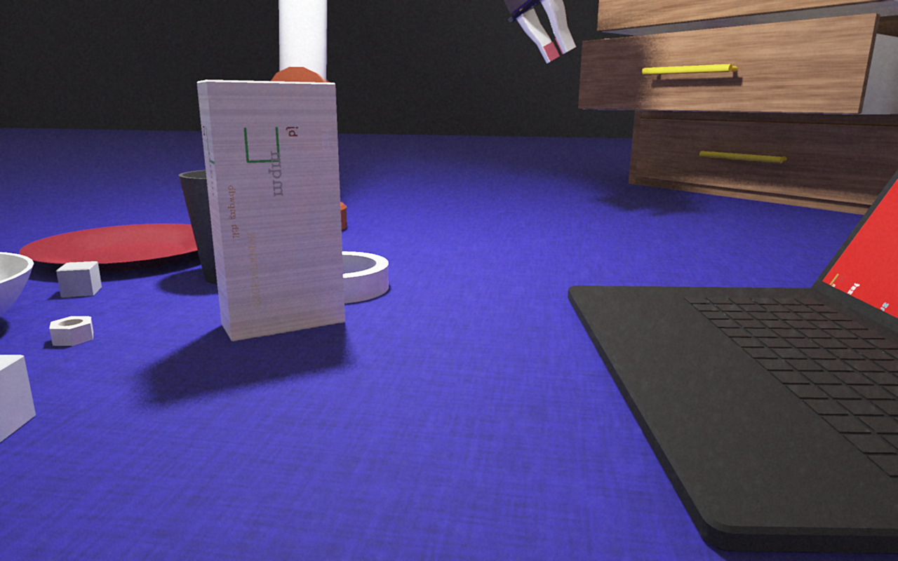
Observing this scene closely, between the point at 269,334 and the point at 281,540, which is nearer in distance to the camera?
the point at 281,540

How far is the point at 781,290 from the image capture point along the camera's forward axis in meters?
0.553

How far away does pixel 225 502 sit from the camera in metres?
0.275

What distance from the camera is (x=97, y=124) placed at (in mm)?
3626

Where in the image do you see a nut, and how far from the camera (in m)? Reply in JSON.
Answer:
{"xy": [71, 331], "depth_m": 0.444}

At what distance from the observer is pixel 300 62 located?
770 mm

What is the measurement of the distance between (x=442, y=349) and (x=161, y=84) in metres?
3.651

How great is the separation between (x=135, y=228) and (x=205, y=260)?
9.77 inches

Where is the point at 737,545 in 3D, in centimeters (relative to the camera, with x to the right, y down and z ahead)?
(11.5, 10.6, 24.4)

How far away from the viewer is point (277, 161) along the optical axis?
440 mm

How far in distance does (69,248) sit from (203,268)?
8.47 inches

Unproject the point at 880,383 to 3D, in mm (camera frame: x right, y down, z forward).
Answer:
(258, 62, 367)

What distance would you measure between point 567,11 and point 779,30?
239.2 cm

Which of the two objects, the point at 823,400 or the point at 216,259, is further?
the point at 216,259

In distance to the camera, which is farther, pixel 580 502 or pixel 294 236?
pixel 294 236

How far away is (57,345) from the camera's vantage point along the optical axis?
0.447 meters

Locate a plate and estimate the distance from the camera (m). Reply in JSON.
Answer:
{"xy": [116, 246], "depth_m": 0.733}

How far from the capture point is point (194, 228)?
23.11 inches

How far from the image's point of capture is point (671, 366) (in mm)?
392
